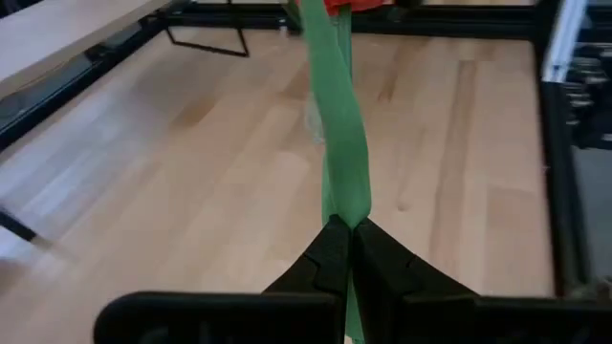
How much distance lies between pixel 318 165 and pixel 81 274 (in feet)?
0.891

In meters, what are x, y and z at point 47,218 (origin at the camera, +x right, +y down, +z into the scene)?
(-0.314, 0.052, 0.367)

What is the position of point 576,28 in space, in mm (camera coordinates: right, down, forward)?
(331, -183, 380)

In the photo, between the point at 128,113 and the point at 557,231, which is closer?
the point at 557,231

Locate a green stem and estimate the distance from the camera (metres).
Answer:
(339, 143), 0.106 metres

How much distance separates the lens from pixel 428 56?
1.552ft

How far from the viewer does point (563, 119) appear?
35.2 centimetres

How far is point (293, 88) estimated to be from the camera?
47.0 centimetres

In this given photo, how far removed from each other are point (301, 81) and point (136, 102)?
27.6 centimetres

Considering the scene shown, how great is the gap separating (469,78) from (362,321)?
43.9 cm

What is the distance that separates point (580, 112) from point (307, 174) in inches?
19.71

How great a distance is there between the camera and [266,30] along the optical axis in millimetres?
615

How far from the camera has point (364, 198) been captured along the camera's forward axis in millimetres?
106

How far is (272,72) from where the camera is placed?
51.0cm

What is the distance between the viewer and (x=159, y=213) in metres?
0.348

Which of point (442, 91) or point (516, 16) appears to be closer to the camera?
point (442, 91)

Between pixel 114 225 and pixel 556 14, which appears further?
pixel 556 14

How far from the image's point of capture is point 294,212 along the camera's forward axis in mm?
324
